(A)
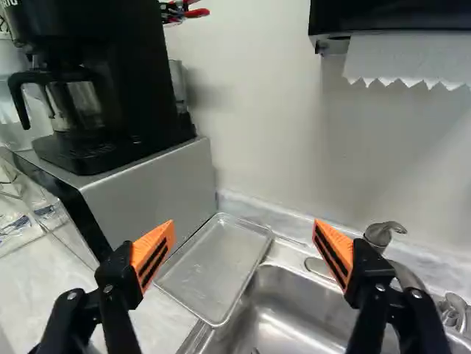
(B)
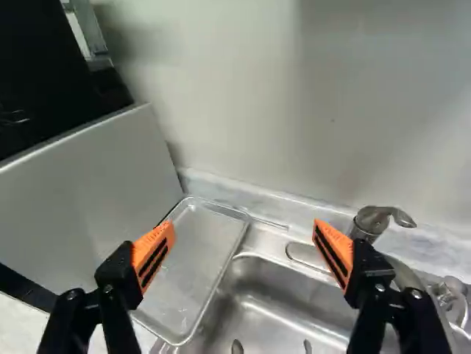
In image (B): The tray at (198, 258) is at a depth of 444 mm.
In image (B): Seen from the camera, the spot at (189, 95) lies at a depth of 414 mm.
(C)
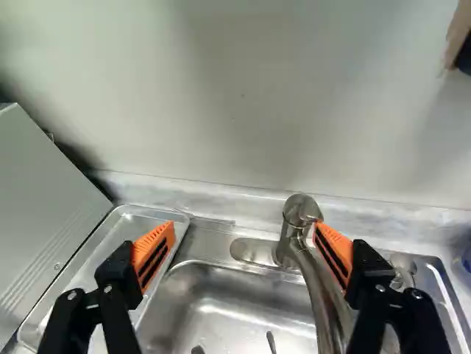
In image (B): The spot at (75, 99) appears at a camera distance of 284 mm.
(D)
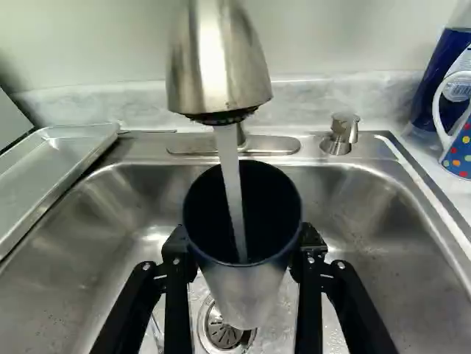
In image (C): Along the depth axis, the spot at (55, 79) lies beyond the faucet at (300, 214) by 60 mm.
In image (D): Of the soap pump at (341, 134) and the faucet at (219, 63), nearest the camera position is the faucet.
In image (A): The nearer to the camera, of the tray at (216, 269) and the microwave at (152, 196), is the microwave.
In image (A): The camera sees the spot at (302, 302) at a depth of 508 mm.
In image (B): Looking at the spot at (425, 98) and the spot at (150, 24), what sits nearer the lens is the spot at (425, 98).
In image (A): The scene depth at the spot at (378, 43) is 198 mm.
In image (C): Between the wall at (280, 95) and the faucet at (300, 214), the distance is 174 mm.
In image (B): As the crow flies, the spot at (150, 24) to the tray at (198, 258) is 524 mm.
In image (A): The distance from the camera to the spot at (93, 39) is 272 mm.
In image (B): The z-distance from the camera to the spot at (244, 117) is 397 mm.
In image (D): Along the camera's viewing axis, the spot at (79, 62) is 353 mm out.
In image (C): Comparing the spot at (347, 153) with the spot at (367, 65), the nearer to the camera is the spot at (367, 65).
